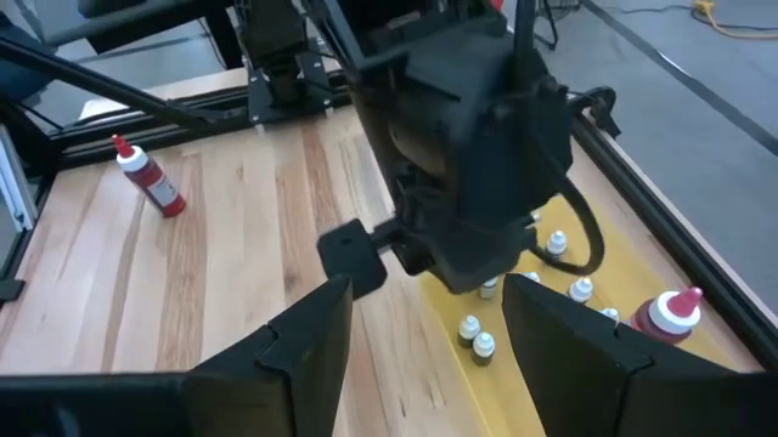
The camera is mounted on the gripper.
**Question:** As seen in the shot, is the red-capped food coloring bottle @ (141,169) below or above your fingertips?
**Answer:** above

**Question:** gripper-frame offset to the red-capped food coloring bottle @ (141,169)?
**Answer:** left: 11.5 inches, down: 1.8 inches, forward: 13.3 inches

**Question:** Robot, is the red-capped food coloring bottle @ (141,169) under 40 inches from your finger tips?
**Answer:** yes

